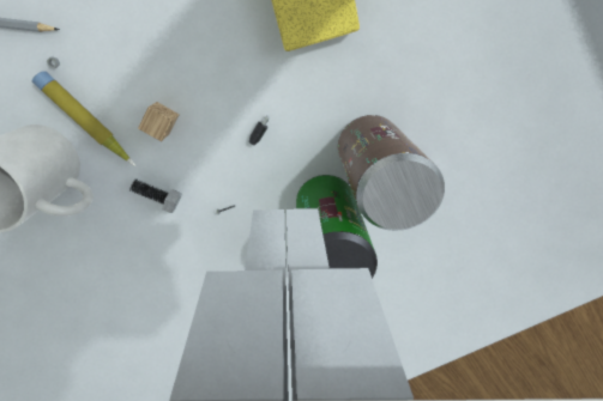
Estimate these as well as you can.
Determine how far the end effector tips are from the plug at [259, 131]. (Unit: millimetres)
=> roughly 211 millimetres
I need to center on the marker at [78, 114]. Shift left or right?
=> left
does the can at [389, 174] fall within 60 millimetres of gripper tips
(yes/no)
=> no
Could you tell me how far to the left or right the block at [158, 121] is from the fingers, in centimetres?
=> 12.3 centimetres left
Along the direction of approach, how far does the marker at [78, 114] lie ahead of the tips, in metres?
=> roughly 0.209 metres
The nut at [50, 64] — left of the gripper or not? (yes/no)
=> yes
